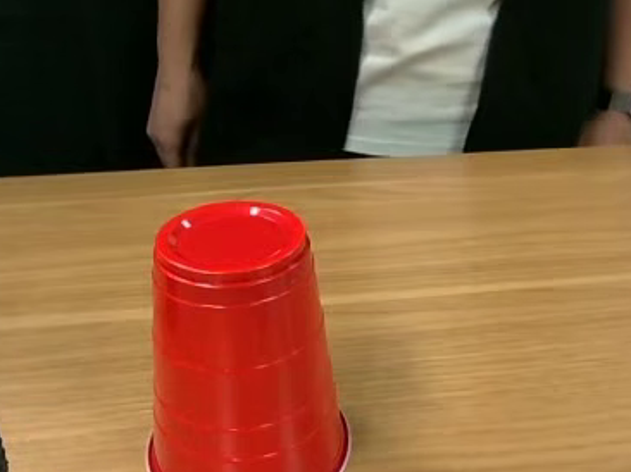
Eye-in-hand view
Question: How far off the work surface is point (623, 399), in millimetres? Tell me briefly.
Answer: Its height is 0mm.

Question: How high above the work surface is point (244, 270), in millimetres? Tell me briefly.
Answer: It's 114mm up.

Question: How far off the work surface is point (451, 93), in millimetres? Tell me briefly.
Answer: It's 45mm up.

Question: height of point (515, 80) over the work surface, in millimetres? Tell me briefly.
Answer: Its height is 59mm.

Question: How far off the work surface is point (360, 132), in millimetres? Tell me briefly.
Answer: Its height is 0mm.

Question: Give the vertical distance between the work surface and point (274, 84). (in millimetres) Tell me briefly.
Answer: It's 58mm up.

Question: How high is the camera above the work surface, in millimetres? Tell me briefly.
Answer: It's 244mm up.

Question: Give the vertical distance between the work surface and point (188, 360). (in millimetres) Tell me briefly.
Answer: Its height is 77mm.

